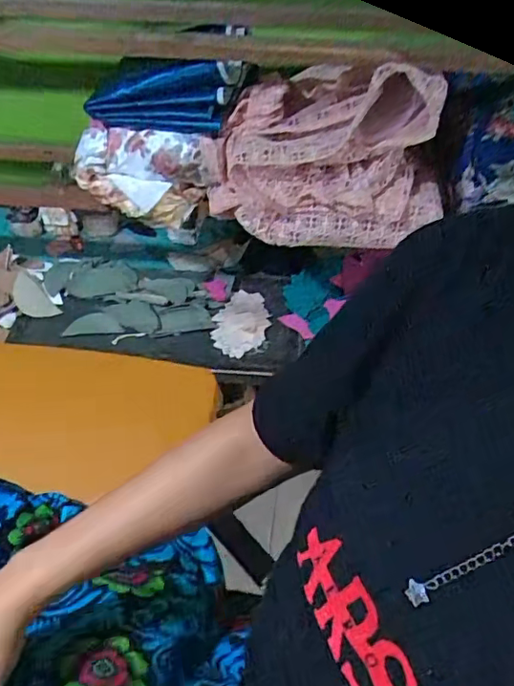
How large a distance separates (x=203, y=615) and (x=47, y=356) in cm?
51.0

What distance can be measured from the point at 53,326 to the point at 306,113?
1.905 feet

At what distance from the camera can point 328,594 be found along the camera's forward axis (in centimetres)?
24.3

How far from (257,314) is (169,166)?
326 mm

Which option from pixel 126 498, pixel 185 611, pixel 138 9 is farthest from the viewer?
pixel 138 9

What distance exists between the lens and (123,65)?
0.691 meters

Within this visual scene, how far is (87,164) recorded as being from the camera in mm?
776

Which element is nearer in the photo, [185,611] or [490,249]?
[490,249]

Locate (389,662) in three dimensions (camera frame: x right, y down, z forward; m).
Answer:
(0.053, 0.129, 0.222)

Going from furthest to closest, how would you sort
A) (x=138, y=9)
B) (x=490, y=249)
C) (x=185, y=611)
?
(x=138, y=9) > (x=185, y=611) > (x=490, y=249)

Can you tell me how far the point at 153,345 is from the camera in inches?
37.75

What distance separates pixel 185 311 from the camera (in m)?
1.002

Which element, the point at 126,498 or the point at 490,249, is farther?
the point at 126,498

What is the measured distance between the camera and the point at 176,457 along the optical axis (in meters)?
0.435

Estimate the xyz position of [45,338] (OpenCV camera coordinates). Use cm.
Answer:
(-37.7, -0.8, 97.9)

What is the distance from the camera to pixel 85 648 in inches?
18.12

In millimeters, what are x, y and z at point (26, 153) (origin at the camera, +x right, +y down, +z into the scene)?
(-411, -338, 980)

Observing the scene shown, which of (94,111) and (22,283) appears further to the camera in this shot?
(22,283)

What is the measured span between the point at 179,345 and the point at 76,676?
580 millimetres

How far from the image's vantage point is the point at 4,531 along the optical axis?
60.4 cm

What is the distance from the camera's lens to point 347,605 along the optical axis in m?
0.235

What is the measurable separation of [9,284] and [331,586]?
998 mm

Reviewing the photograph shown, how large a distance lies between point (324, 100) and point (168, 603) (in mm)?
635
